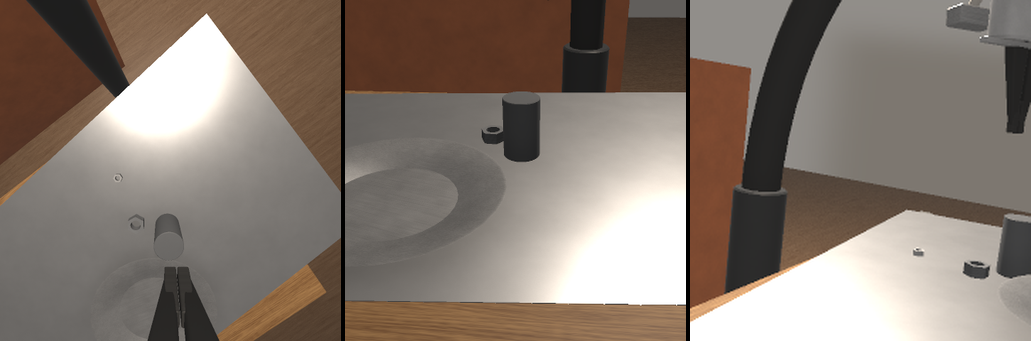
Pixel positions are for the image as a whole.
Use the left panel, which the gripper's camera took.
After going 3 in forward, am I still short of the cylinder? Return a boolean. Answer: True
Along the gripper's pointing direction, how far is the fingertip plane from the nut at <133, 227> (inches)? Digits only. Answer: 6.2
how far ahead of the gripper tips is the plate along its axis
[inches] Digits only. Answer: 6.3
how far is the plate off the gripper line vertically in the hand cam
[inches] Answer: down by 6.9
